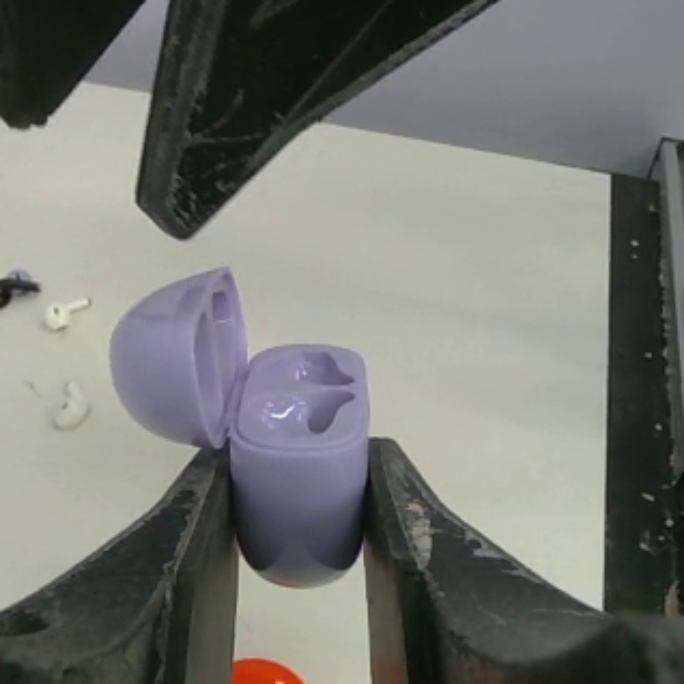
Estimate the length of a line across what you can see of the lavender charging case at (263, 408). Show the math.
Real size ≈ 4.6 cm
Edge pixels: (167, 286), (360, 531)
Size in pixels = √((360 - 167)² + (531 - 286)²) = 312 px
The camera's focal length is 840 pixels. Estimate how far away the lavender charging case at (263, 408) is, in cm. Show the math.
Distance = focal length × real size / size in pixels = 840 × 4.6 / 312 = 12.4 cm
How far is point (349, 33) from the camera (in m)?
0.146
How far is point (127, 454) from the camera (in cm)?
42.6
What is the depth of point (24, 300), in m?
0.514
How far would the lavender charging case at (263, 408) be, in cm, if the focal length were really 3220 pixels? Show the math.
Distance = focal length × real size / size in pixels = 3220 × 4.6 / 312 = 47.5 cm
